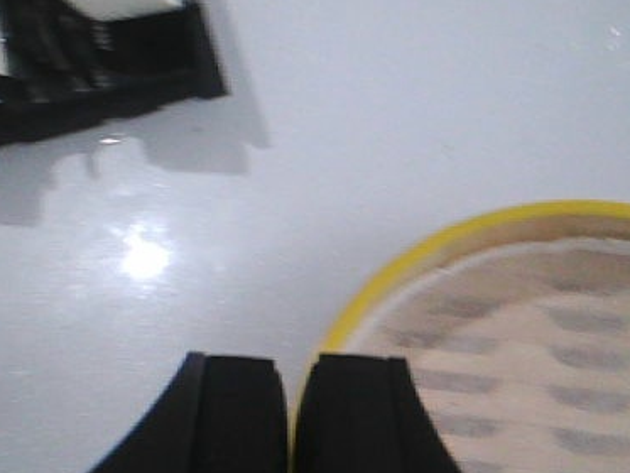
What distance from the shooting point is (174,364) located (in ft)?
1.366

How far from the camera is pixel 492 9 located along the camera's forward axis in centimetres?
49.3

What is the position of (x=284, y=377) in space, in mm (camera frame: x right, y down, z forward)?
(-15, 70, 414)

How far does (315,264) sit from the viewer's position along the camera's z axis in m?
0.435

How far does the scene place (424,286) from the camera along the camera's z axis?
13.08 inches

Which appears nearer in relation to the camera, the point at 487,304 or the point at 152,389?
the point at 487,304

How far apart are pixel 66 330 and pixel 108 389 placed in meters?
0.040

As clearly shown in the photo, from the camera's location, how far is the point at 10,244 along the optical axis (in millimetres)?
445

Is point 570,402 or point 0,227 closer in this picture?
point 570,402

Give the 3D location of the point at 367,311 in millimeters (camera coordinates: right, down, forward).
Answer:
(20, 28, 312)

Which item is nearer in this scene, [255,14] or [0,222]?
[0,222]

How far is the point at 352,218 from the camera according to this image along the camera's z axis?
44.4cm

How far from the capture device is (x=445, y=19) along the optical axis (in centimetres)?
49.2

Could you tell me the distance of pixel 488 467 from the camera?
1.041ft

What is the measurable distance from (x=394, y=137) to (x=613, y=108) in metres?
0.122

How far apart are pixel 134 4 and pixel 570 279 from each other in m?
0.249

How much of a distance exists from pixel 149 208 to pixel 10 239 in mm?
76

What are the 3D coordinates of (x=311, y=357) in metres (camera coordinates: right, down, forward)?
(-0.002, 0.060, 0.410)

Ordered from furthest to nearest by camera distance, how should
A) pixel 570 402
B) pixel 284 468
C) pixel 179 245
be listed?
1. pixel 179 245
2. pixel 570 402
3. pixel 284 468

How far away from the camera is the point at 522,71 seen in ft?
1.561

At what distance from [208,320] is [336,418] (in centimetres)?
33.0

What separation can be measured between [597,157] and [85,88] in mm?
281

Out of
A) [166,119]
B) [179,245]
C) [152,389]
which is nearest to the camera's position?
[152,389]
